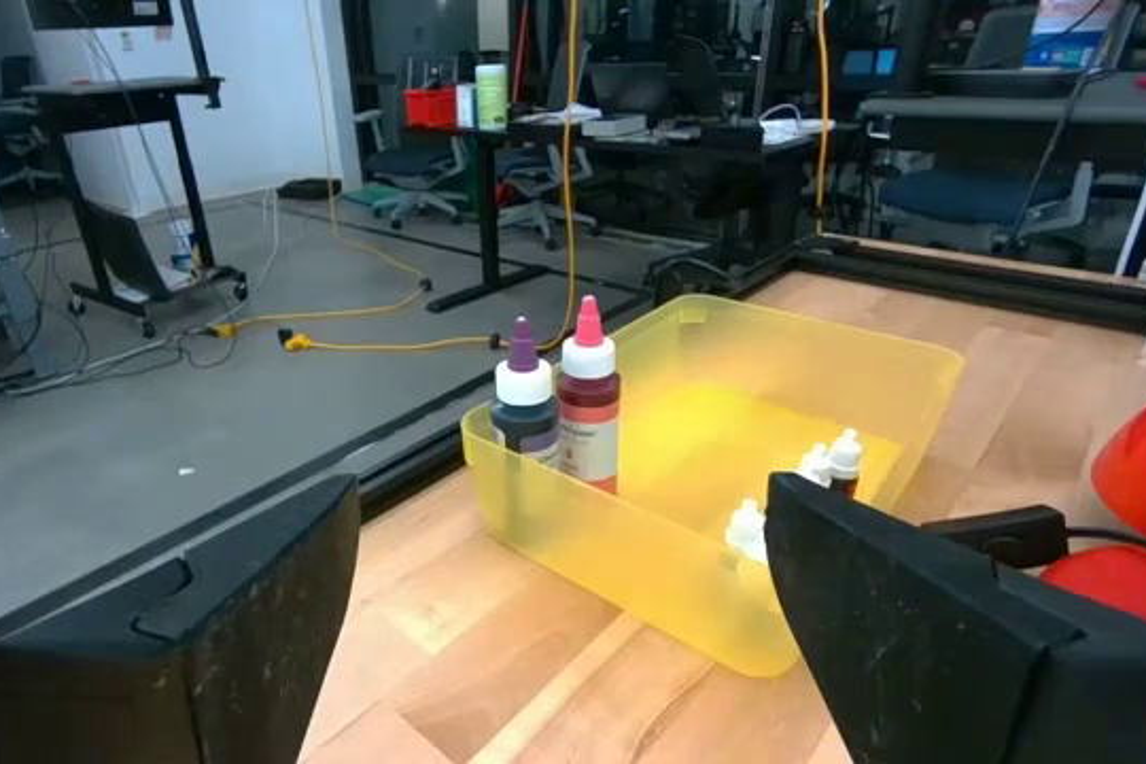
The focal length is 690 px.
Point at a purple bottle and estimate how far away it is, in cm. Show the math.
Location: (527, 404)
Endpoints: (498, 395), (553, 391)
Size in pixels = sqrt((553 - 498)^2 + (395 - 391)^2) = 55 px
Physical size: about 2.7 cm
Distance from the camera = focal length * physical size / size in pixels = 690 * 2.7 / 55 = 33.9 cm
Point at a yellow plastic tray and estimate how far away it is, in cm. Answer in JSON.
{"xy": [754, 378], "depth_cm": 49.7}
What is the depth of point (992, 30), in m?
2.00
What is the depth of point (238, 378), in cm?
257.3
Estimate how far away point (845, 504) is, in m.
0.09
